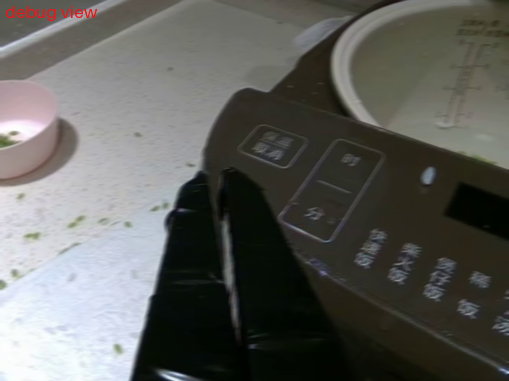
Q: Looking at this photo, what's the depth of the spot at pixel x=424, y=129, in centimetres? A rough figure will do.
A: 40
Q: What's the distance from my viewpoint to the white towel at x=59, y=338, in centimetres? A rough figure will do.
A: 31
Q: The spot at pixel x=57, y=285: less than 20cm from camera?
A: No.
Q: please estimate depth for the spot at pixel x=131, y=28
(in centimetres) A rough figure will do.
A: 66
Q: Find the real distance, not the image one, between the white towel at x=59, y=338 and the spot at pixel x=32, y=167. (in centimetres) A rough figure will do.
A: 19
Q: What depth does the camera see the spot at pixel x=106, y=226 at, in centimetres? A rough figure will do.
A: 39
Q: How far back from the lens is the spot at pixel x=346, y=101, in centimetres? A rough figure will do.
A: 26
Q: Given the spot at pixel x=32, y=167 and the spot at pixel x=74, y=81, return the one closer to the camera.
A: spot at pixel x=32, y=167
